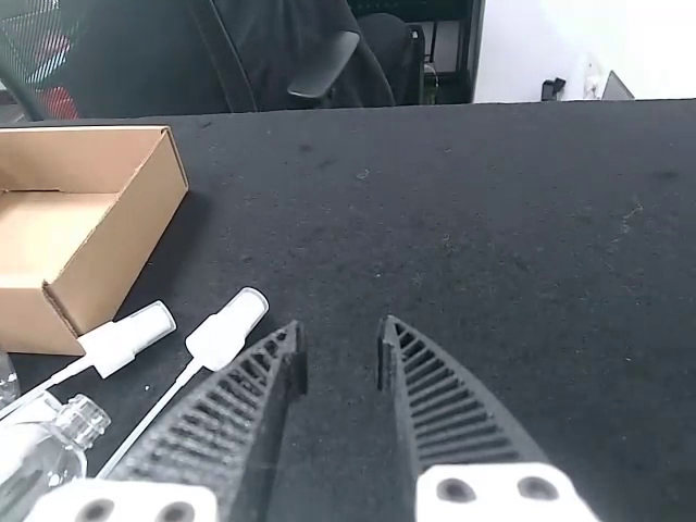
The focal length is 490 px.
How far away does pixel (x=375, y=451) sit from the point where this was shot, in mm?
204 millimeters
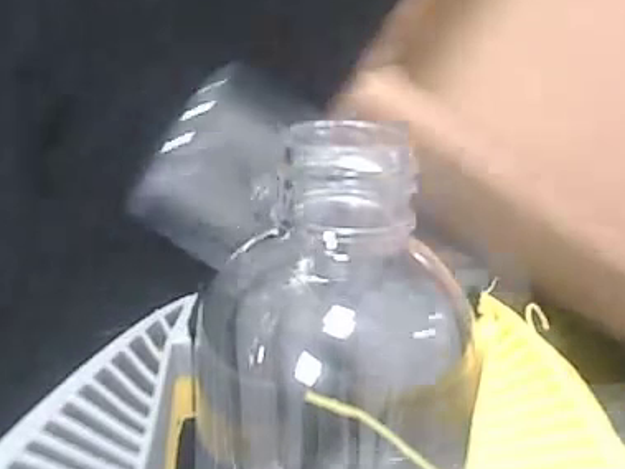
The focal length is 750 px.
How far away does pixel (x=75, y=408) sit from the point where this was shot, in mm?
100 millimeters
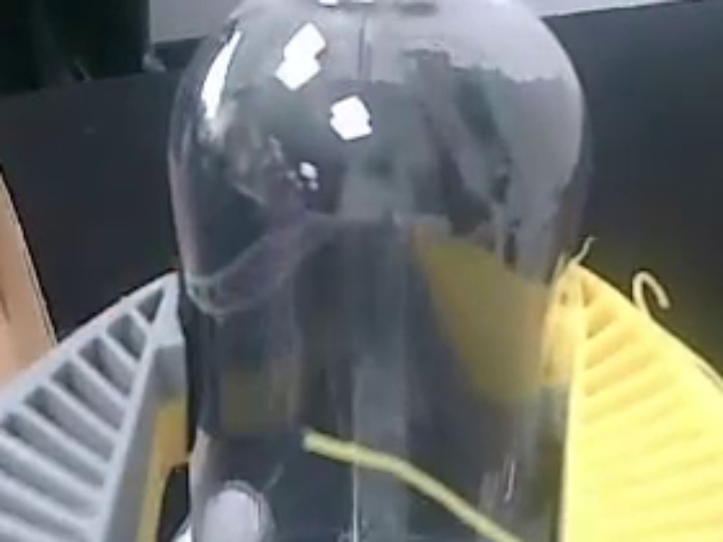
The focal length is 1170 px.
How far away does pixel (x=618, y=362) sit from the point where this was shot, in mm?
112 millimeters
